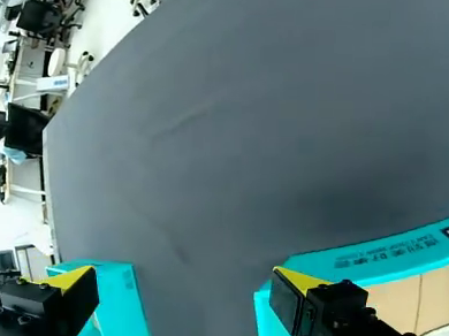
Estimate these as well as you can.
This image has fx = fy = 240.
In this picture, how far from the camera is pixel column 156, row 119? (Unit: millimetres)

528

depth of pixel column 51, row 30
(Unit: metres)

2.343

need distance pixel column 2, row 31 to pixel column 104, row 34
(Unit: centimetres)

228.7

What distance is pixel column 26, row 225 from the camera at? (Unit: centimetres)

223.7

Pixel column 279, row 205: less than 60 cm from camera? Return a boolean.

true

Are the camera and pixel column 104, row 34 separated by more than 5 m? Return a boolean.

false

